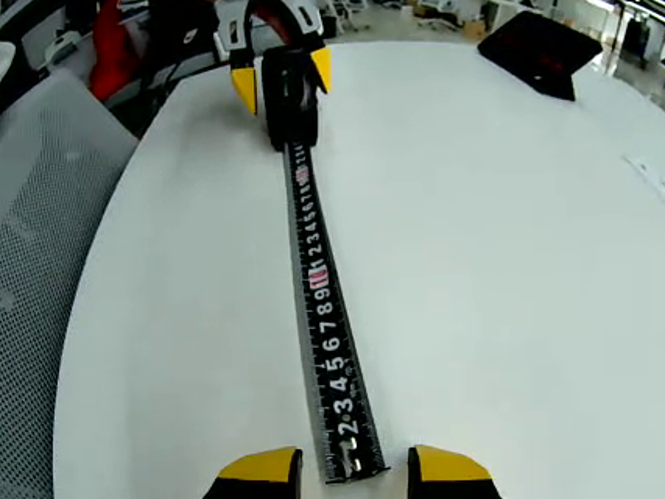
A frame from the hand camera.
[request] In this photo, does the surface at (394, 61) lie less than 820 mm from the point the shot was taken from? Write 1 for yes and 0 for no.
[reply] 1
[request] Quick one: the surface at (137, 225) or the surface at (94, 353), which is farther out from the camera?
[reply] surface at (137, 225)
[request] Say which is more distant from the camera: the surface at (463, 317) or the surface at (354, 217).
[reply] surface at (354, 217)
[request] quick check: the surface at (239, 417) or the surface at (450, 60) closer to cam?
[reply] surface at (239, 417)
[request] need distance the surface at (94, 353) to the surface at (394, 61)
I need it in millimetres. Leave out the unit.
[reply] 529
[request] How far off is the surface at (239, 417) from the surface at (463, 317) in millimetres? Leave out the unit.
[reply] 128
